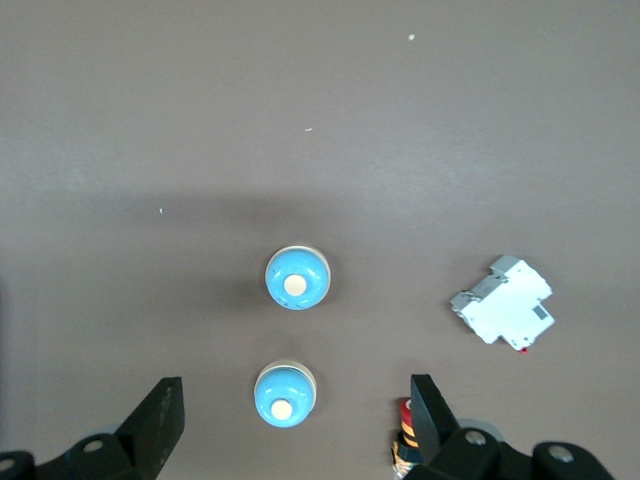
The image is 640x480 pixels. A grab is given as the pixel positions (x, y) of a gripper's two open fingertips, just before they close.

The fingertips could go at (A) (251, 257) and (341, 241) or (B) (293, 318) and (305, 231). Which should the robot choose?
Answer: B

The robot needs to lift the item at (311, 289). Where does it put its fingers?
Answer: [[260, 258], [337, 291]]

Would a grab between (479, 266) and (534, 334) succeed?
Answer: Yes

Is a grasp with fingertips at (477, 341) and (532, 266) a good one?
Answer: Yes

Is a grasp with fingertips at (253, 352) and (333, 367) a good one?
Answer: No

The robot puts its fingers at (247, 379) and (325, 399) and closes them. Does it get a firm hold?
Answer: Yes

